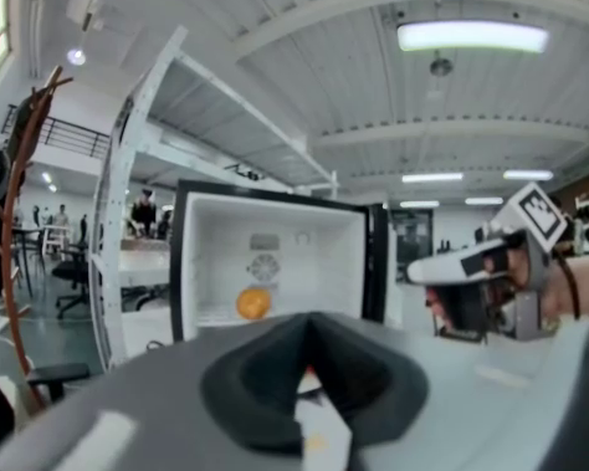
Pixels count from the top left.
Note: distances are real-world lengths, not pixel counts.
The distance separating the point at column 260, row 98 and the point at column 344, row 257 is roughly 2.00 metres.
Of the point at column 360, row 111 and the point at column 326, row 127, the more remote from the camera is the point at column 326, row 127.
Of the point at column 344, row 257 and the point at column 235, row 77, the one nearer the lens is the point at column 344, row 257.
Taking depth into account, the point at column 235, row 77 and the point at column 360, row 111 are 1.62 metres apart.
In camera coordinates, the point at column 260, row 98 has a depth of 1.69 metres.
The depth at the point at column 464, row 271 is 0.14 metres.
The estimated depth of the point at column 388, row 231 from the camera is 0.40 metres.
